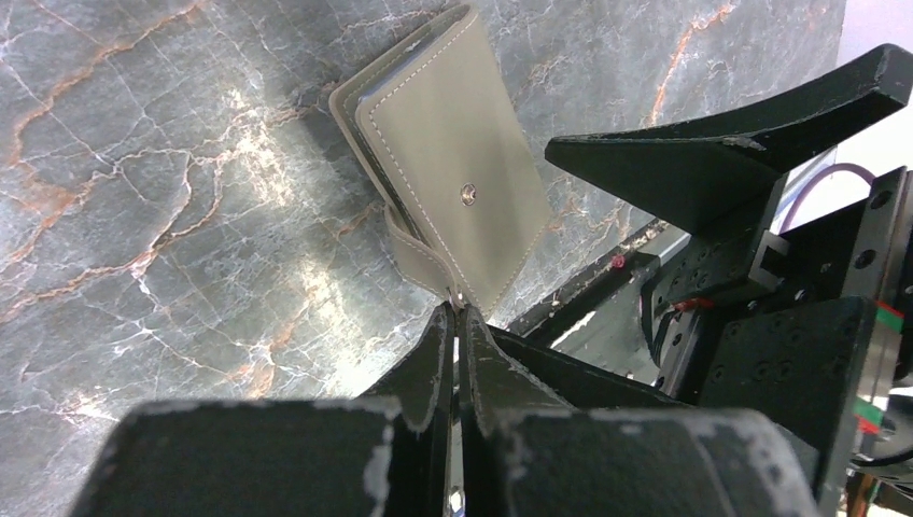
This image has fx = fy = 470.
Input: Let me know the length of the grey-tan bifold card holder at (x=423, y=110). Answer in a sentence.
Output: Measured end to end, the grey-tan bifold card holder at (x=423, y=110) is approximately 10.8 centimetres.
